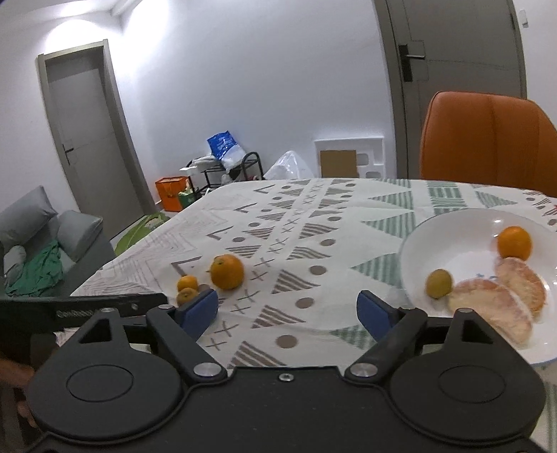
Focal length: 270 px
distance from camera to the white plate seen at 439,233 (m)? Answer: 0.25
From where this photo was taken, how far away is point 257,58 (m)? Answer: 1.58
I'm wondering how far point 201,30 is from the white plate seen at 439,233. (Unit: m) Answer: 2.20
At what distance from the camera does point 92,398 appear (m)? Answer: 0.04
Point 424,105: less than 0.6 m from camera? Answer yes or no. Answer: No.
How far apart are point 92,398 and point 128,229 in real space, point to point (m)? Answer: 2.91
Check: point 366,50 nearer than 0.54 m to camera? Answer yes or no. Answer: No.
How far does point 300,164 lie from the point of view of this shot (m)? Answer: 1.70
